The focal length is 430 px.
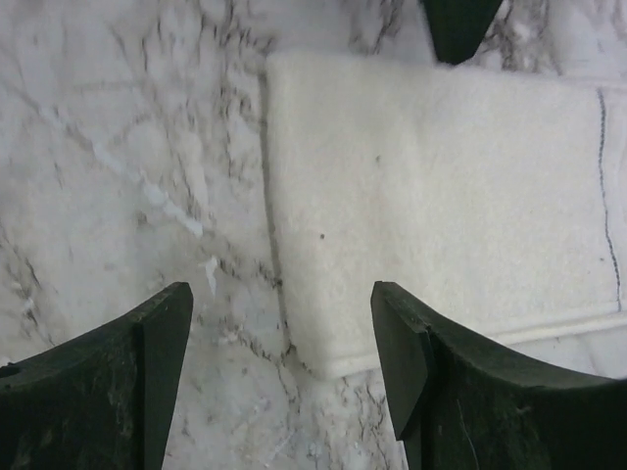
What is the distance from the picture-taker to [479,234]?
25.2cm

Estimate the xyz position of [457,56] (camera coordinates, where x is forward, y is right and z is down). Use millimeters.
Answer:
(170, 57, -71)

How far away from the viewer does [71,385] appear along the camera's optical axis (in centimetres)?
6.8

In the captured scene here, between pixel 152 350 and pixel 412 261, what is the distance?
0.161 metres

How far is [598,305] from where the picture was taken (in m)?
0.273

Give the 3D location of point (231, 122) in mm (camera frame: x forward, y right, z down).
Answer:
(214, -41, -57)

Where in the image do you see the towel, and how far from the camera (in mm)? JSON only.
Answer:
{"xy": [471, 196], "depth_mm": 254}

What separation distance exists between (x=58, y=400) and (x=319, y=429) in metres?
0.160

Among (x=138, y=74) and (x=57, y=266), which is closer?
(x=57, y=266)

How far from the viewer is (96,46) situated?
0.198 m

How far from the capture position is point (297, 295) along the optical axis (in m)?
0.209

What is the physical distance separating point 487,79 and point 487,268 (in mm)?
122

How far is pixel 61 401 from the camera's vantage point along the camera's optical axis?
0.213ft

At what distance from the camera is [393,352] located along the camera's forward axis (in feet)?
0.394

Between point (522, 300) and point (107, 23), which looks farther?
point (522, 300)

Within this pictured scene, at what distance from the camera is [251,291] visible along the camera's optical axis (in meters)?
0.203

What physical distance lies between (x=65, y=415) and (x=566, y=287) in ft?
0.925

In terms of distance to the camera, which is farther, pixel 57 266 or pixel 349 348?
pixel 349 348
